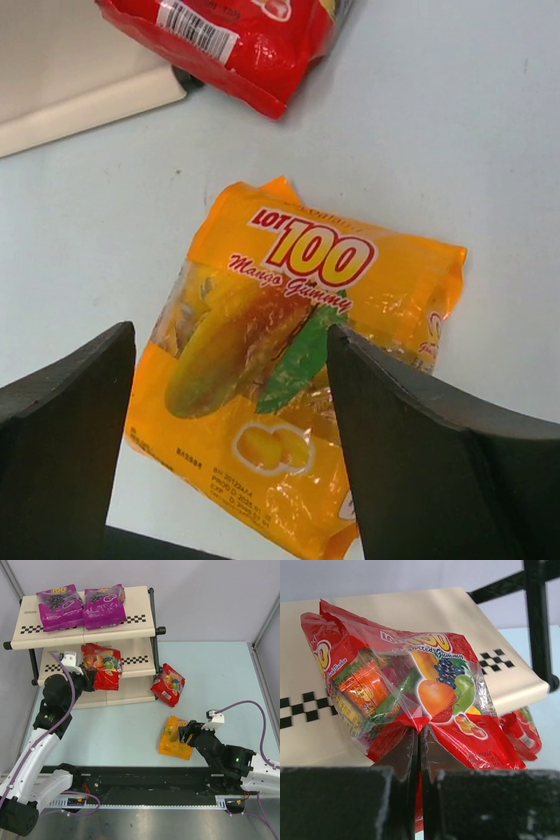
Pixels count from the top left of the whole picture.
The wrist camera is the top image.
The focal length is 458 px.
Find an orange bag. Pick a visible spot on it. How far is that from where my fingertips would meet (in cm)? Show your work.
Where the fingertips would meet: pixel (228, 334), depth ≈ 14.9 cm
Orange bag: pixel (309, 339), depth ≈ 20.2 cm
Forward = object depth − fingertip depth = 20.2 − 14.9 = 5.3 cm
Right of the fingertips ≈ 3.5 cm
Down from the fingertips ≈ 0.8 cm
Straight-line distance = √(forward² + right² + down²) = √(5.3² + 3.5² + 0.8²) = 6.4 cm
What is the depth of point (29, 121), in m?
0.393
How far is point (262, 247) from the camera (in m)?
0.229
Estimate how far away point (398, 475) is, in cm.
8.6
